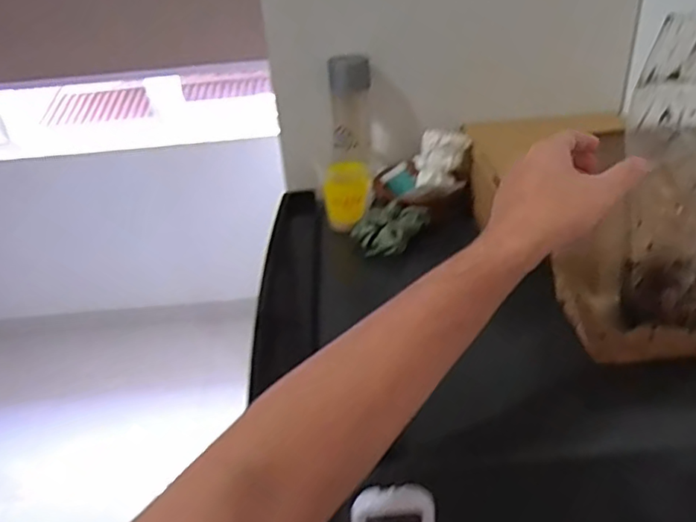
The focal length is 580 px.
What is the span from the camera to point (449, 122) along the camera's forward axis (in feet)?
3.417

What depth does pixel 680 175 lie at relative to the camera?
1.864 feet

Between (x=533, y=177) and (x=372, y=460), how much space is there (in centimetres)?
23.7

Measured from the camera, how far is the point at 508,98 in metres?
1.036

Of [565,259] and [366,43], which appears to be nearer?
[565,259]

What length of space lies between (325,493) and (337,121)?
582 millimetres

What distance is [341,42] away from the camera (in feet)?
2.931

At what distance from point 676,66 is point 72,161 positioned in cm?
258.1

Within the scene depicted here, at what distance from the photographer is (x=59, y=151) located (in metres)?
2.558

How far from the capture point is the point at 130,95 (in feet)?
8.198

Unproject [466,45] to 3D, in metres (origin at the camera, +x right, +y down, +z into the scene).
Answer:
(0.198, -0.361, 0.978)

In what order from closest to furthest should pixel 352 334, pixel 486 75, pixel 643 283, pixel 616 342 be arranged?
pixel 352 334
pixel 616 342
pixel 643 283
pixel 486 75

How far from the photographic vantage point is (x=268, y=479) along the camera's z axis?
13.06 inches

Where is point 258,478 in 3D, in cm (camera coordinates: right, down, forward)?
(-5.1, 12.3, 33.1)

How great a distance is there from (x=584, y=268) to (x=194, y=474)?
0.462m

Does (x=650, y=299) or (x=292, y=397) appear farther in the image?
(x=650, y=299)

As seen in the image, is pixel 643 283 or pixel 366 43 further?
pixel 366 43

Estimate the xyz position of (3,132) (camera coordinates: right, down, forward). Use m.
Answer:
(-1.396, -0.521, 2.361)

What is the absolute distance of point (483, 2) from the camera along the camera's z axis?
94.5cm

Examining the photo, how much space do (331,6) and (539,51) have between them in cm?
37.8

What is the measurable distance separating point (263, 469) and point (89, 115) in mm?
2520

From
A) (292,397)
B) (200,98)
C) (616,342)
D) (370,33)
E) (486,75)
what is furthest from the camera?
(200,98)

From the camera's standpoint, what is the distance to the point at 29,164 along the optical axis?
2.536 metres
